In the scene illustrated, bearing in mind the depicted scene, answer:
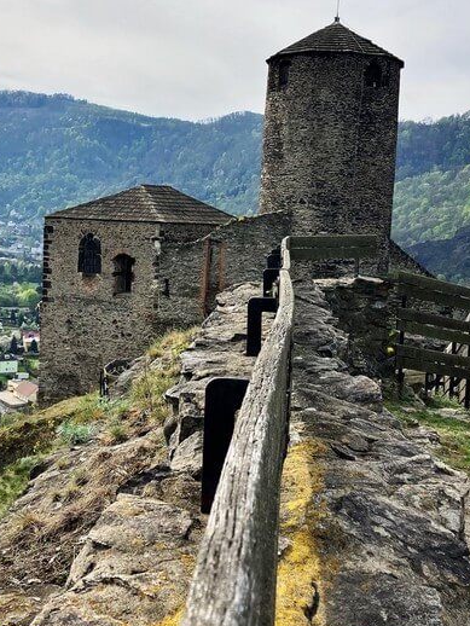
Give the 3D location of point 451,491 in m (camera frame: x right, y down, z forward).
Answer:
(1.13, 0.93, 3.81)

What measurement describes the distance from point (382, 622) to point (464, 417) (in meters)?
7.52

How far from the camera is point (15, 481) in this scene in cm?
851

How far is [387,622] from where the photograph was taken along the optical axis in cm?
248

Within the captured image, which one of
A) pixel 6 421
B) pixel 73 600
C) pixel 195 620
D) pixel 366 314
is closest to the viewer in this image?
pixel 195 620

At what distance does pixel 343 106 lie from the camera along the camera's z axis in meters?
19.9

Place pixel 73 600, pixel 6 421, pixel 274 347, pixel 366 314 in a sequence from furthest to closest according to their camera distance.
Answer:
pixel 6 421
pixel 366 314
pixel 274 347
pixel 73 600

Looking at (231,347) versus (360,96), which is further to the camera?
(360,96)

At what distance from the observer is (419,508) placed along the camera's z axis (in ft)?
11.7

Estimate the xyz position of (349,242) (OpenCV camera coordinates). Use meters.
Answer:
(1.89, -1.17, 11.78)

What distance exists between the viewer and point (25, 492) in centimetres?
653

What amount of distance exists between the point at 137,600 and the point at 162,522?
2.21 ft

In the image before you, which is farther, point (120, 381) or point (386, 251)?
point (386, 251)

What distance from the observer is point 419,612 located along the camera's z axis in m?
2.58

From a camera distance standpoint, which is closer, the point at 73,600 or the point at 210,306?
the point at 73,600

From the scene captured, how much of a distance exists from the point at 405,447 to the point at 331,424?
458mm

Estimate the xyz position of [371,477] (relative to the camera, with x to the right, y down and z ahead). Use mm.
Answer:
(702, 847, 3731)

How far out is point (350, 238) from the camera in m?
11.5

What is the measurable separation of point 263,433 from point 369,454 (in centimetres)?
236

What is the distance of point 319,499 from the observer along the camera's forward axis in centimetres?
333

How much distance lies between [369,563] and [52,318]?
1919 centimetres

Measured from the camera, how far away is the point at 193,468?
3.89m

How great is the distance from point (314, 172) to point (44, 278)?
873 cm
